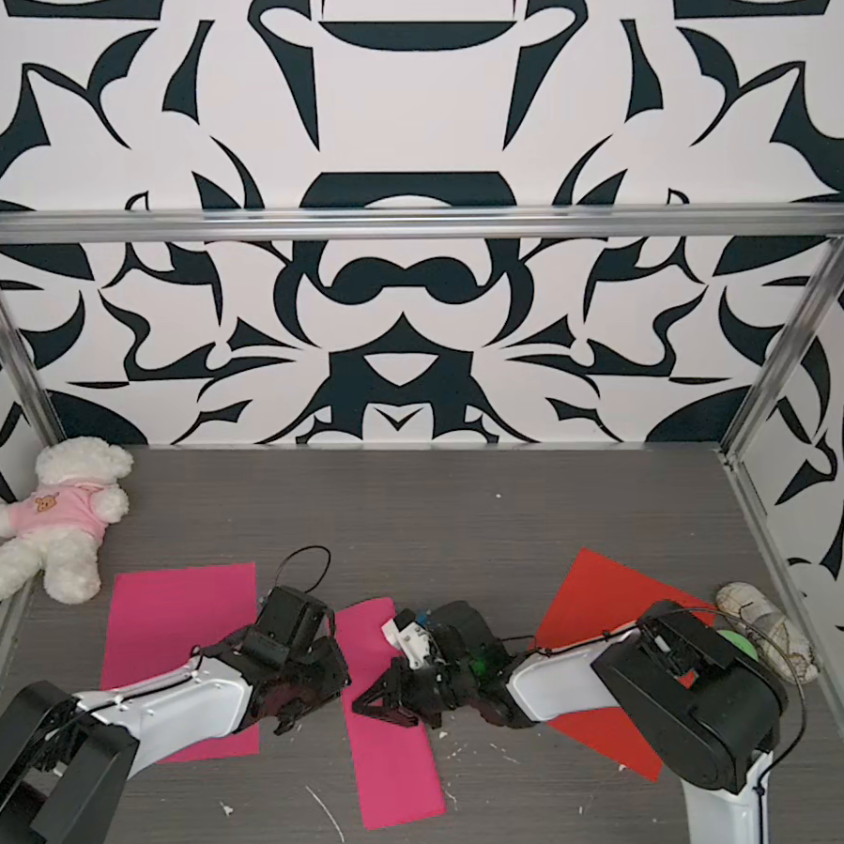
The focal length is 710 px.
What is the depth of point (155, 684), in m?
0.57
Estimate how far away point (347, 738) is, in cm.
90.1
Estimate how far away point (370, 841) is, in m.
0.83
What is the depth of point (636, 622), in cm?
60.5
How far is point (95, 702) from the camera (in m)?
0.51
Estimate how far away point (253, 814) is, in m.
0.85
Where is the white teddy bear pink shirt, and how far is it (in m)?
(56, 533), 1.015 m
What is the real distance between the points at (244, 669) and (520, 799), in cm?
40.6
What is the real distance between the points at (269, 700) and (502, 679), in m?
0.25
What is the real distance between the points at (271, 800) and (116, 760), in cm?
44.3
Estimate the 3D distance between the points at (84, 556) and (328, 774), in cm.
44.8
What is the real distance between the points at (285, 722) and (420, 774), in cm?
17.8
